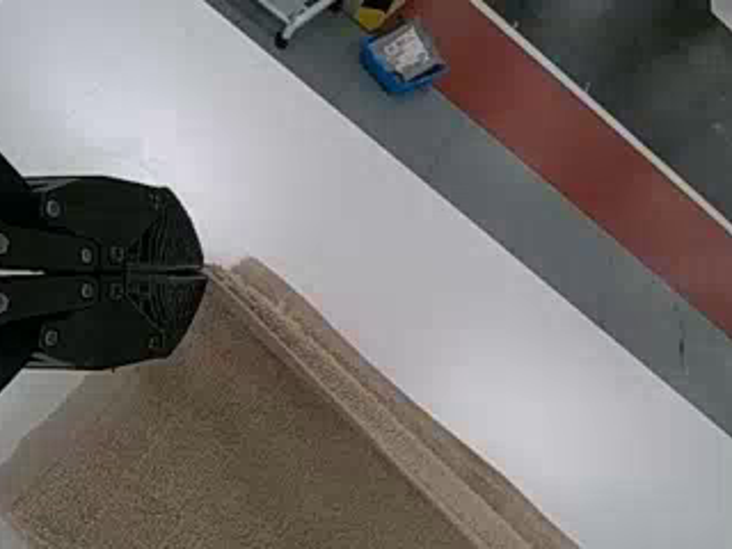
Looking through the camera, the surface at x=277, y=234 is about 317 millimeters away.
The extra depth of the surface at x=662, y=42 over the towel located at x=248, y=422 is 3480 millimeters.
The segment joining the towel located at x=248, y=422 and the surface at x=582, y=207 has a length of 2090 millimeters.
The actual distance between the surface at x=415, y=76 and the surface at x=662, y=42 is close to 3044 millimeters.
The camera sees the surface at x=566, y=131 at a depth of 2318 millimeters.
